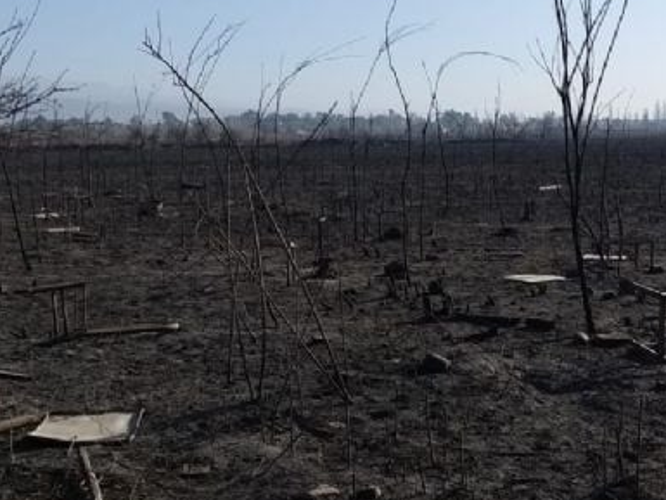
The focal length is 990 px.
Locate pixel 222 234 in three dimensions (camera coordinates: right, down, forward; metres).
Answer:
(-0.79, -0.11, 7.28)

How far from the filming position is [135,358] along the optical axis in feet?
24.6

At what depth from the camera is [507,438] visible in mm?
5432

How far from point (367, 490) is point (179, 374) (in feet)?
8.86

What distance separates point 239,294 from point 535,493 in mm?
5754

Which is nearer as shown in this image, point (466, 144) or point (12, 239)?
point (12, 239)

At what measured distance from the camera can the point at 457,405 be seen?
6.09 m

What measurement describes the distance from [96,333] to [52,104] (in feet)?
7.01

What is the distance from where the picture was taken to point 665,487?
4558mm

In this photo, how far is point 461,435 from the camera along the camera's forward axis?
5.48 meters

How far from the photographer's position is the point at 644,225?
50.3 ft

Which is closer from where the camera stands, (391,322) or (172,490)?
(172,490)

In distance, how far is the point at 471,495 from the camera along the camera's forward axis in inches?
180

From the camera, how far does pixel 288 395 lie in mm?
6376

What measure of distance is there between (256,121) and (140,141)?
46.5 feet

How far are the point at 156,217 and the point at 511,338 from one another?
10.9 meters

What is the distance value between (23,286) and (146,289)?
1339 mm

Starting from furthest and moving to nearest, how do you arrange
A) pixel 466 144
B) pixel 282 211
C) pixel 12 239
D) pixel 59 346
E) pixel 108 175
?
pixel 466 144 > pixel 108 175 > pixel 282 211 > pixel 12 239 > pixel 59 346

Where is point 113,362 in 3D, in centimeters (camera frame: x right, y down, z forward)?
(-158, 82, 741)

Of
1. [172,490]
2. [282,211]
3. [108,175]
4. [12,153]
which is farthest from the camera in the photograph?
[12,153]

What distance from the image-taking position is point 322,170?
31.6 meters

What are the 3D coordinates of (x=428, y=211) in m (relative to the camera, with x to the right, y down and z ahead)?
(1.78, -0.71, 18.31)

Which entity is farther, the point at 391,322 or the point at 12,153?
the point at 12,153
